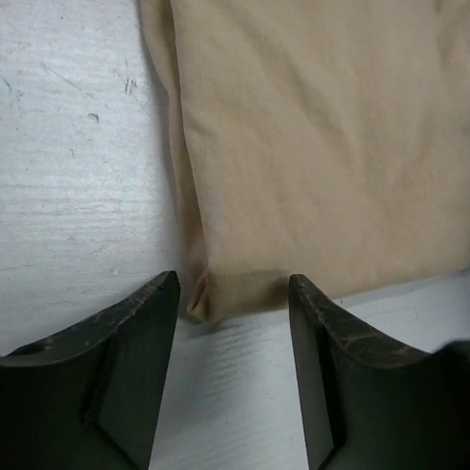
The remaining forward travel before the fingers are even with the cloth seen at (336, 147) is 6.8 centimetres.
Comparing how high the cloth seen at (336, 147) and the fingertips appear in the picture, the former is higher.
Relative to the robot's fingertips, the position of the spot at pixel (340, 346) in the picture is lower.
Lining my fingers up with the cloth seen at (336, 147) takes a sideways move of 4.8 centimetres to the right.
